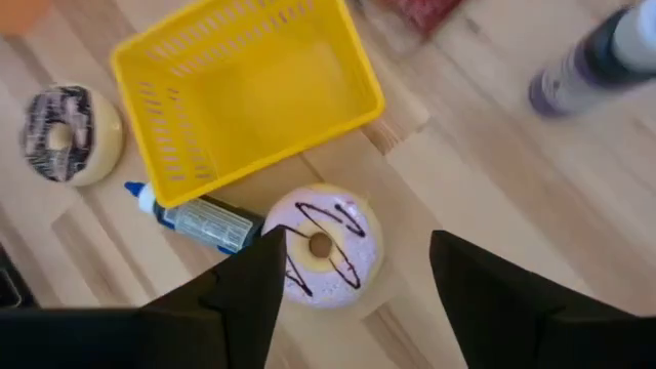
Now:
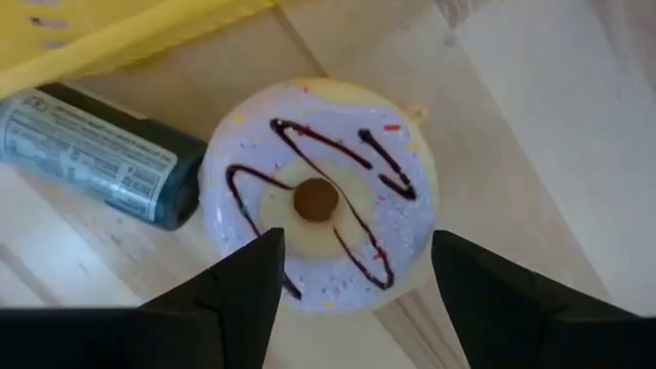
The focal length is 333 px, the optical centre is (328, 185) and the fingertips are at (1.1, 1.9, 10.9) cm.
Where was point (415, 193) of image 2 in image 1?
[364, 233]
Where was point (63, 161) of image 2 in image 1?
[203, 226]
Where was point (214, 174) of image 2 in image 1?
[269, 230]
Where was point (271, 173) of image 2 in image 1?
[295, 228]
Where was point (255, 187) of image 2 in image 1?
[290, 236]
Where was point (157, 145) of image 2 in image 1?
[243, 217]
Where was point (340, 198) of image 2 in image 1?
[331, 242]
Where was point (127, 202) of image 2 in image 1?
[228, 245]
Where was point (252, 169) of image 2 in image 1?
[287, 226]
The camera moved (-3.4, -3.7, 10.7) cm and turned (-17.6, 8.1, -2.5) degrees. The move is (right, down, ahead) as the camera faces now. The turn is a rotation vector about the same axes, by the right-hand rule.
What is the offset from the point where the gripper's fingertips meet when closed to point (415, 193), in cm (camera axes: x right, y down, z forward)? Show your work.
In image 1: (364, 233)
Lens distortion: small
Corrected for the turn = (364, 233) rotated by (17.6, -8.1, 2.5) degrees = (317, 130)
Parallax in x = 317 − 415 = -98 px
Pixels from centre = 317 − 328 = -11 px
Depth = (focal length × move right − pixels from centre × move ahead) ÷ parallax = (333 × (-3.4) − (-11) × 10.7) ÷ (-98) = (-1132.2 − (-117.7)) ÷ (-98) = -1014.5 ÷ (-98) = 10.4 cm
Right of the camera = (x − centre x) × depth ÷ focal length = (415 − 328) × 10.4 ÷ 333 = 2.7 cm
Down from the camera = (y − centre y) × depth ÷ focal length = (193 − 185) × 10.4 ÷ 333 = 0.2 cm
From the fingertips = (right, down, depth) − fingertips = (2.7, 0.2, 10.4) − (1.1, 1.9, 10.9) = (1.6, -1.7, -0.5) cm
Between the fingers? maybe
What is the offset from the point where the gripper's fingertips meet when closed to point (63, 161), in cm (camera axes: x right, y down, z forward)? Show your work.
In image 1: (203, 226)
Lens distortion: small
Corrected for the turn = (203, 226) rotated by (17.6, -8.1, 2.5) degrees = (144, 115)
Parallax in x = 144 − 63 = 81 px
Pixels from centre = 144 − 328 = -184 px
Depth = (focal length × move right − pixels from centre × move ahead) ÷ parallax = (333 × (-3.4) − (-184) × 10.7) ÷ 81 = (-1132.2 − (-1968.8)) ÷ 81 = 836.6 ÷ 81 = 10.3 cm
Right of the camera = (x − centre x) × depth ÷ focal length = (63 − 328) × 10.3 ÷ 333 = -8.2 cm
Down from the camera = (y − centre y) × depth ÷ focal length = (161 − 185) × 10.3 ÷ 333 = -0.7 cm
From the fingertips = (right, down, depth) − fingertips = (-8.2, -0.7, 10.3) − (1.1, 1.9, 10.9) = (-9.3, -2.6, -0.6) cm
Between the fingers? no
